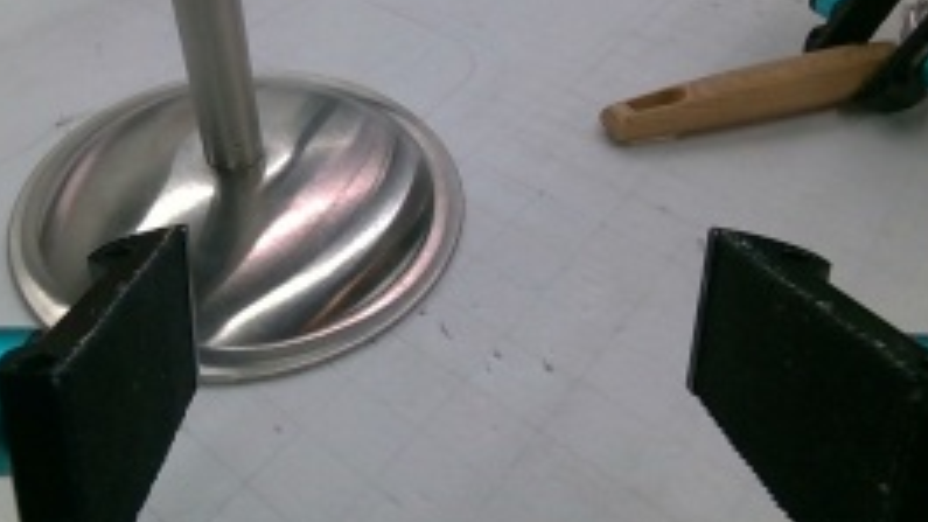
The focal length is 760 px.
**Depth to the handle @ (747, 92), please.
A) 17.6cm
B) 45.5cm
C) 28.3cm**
C

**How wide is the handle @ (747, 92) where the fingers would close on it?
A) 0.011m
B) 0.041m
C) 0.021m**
C

